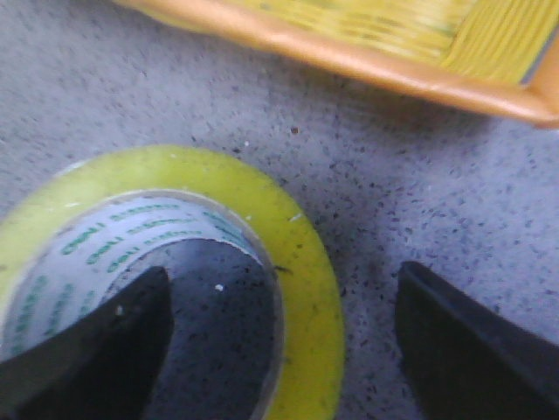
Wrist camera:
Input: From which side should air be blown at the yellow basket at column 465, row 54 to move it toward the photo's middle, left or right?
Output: right
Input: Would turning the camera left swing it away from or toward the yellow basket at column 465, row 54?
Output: away from
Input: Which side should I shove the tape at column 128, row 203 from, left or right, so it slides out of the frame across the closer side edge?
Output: right
